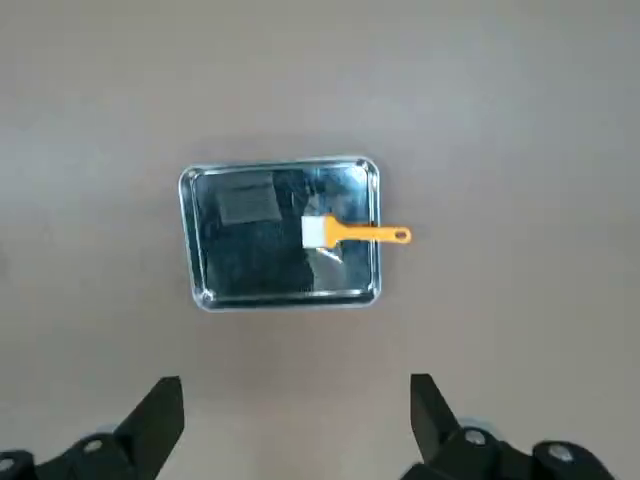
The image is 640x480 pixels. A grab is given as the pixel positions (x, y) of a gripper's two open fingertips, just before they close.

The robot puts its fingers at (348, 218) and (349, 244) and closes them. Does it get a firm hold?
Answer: Yes

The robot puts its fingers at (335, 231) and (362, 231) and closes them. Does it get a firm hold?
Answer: No

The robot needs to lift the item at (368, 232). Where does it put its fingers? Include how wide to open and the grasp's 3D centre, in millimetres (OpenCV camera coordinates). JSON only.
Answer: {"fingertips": [[366, 217], [367, 245]], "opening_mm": 38, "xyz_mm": [62, -14, 531]}

